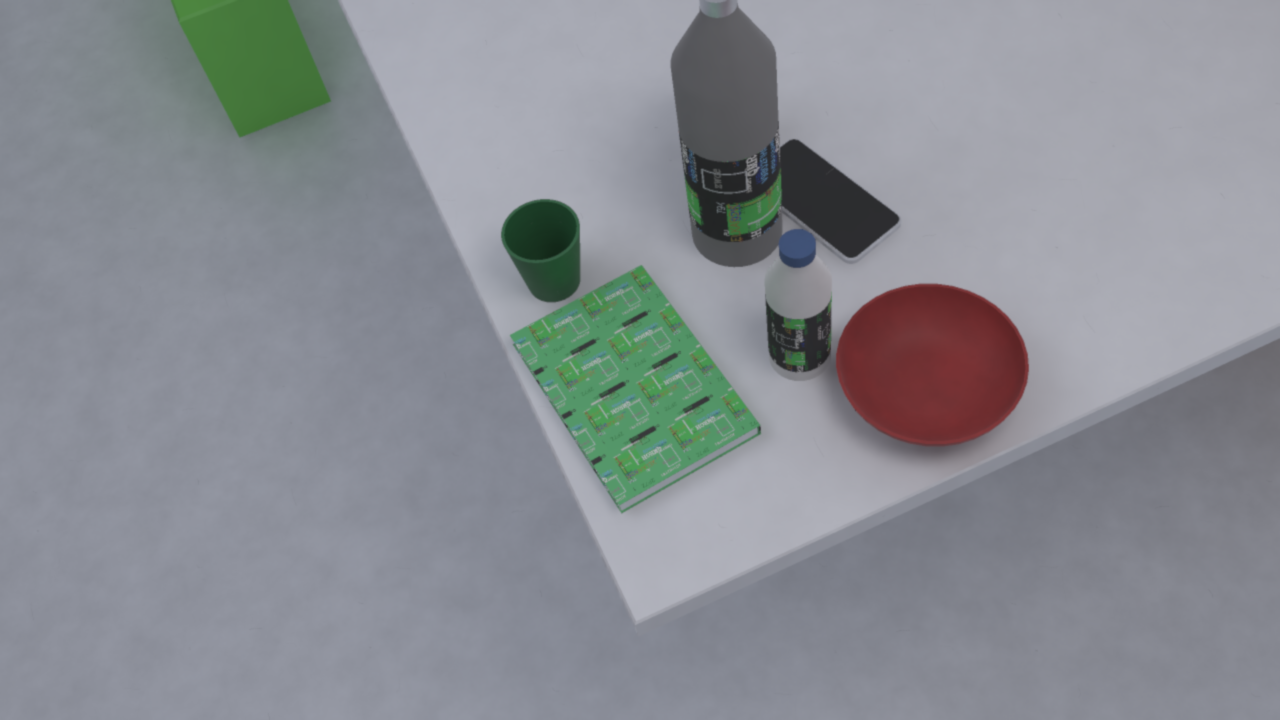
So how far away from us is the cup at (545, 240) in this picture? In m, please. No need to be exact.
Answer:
About 1.3 meters.
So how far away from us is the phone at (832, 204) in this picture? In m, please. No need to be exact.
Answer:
About 1.4 meters.
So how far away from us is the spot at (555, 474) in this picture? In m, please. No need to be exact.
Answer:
About 1.9 meters.
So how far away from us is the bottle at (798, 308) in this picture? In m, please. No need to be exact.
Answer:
About 1.2 meters.
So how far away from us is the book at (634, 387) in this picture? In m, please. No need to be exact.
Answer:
About 1.3 meters.
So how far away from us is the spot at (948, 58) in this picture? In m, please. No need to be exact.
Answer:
About 1.4 meters.
